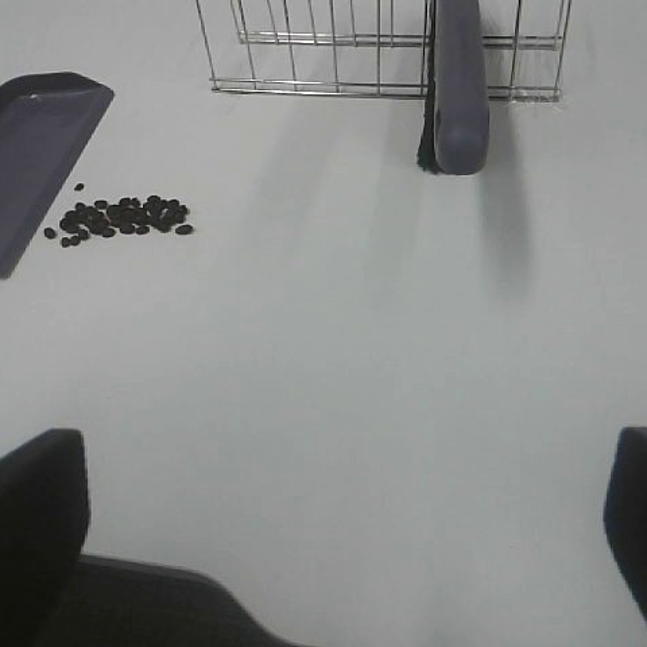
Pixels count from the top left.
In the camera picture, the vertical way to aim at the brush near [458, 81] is up.
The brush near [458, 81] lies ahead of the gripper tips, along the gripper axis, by 267 mm.
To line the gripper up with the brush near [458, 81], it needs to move 63 mm to the right.
